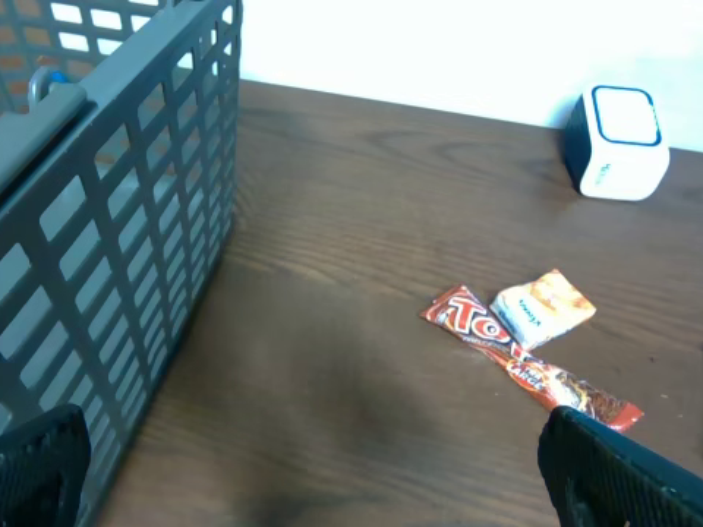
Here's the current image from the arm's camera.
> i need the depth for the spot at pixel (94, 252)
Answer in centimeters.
about 18.9 cm
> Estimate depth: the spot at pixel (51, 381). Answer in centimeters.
about 18.5 cm
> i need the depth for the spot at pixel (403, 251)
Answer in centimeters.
about 49.1 cm
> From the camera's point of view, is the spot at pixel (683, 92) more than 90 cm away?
no
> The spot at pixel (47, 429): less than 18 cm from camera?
yes
